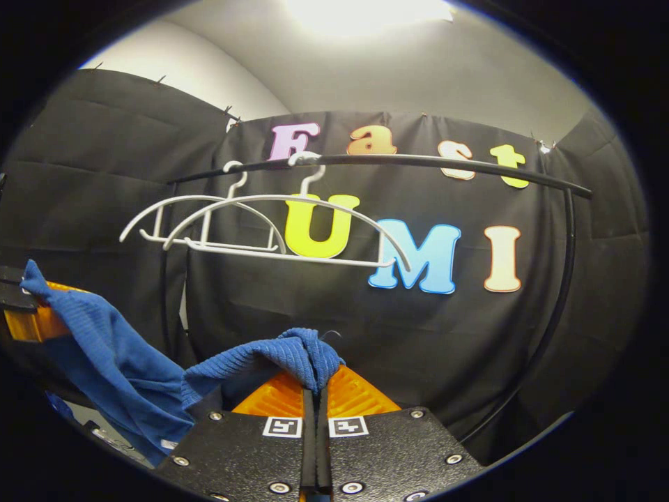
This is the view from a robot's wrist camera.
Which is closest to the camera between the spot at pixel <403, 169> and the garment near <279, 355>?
garment near <279, 355>
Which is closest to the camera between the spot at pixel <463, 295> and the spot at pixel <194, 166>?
spot at pixel <463, 295>
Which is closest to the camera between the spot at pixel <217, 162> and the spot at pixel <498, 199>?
spot at pixel <498, 199>
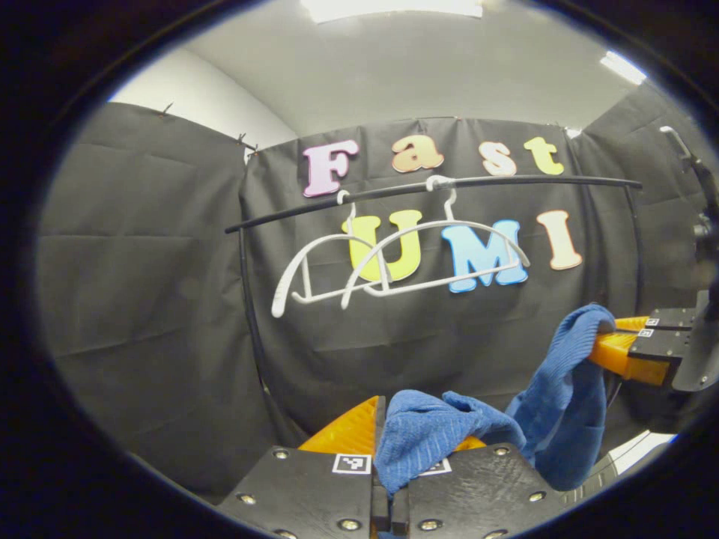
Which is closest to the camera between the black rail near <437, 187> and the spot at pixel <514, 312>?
black rail near <437, 187>
